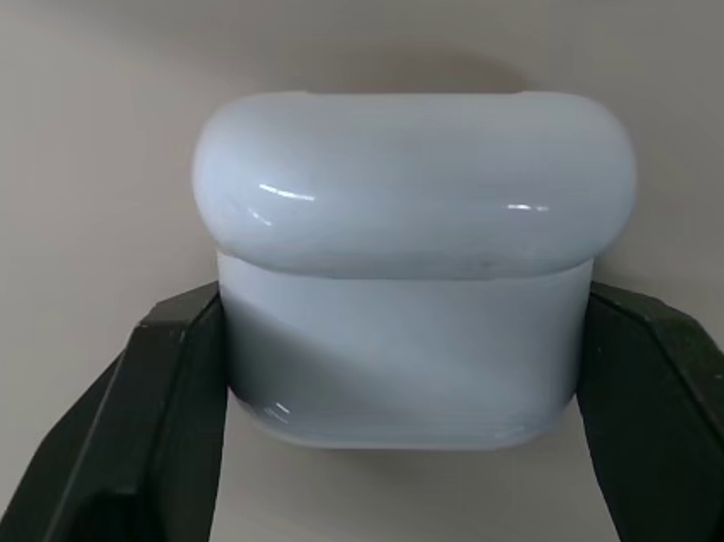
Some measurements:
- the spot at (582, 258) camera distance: 7.9 centimetres
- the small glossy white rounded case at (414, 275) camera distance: 7.9 centimetres
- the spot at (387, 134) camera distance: 7.5 centimetres
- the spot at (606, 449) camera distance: 8.5 centimetres
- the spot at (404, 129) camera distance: 7.6 centimetres
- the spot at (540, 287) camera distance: 8.2 centimetres
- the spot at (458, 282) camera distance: 8.2 centimetres
